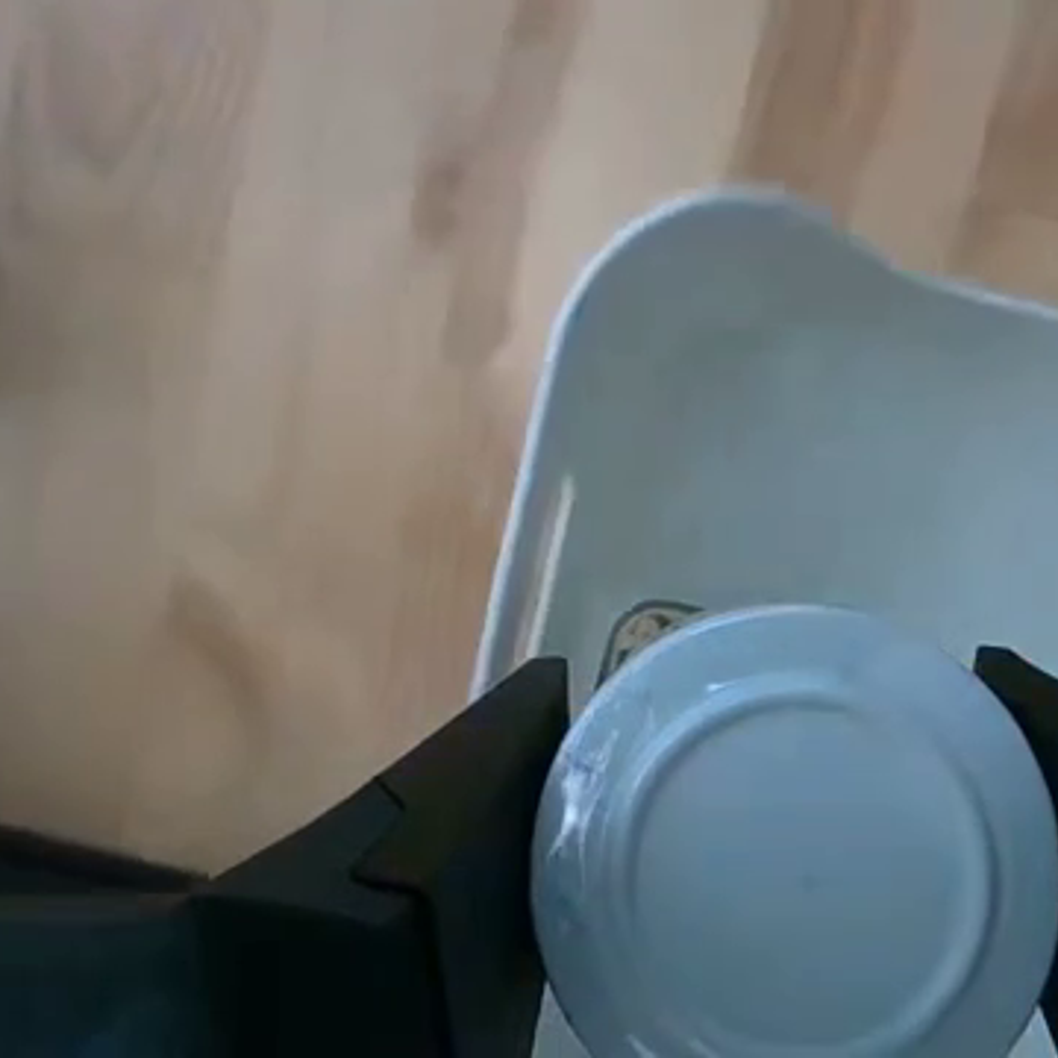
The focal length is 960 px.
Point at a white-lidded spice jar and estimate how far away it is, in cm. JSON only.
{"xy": [800, 830], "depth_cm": 7.8}
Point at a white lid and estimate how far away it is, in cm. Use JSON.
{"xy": [595, 853], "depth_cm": 7.8}
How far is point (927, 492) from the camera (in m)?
0.19
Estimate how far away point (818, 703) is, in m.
0.08
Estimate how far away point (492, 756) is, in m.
0.08
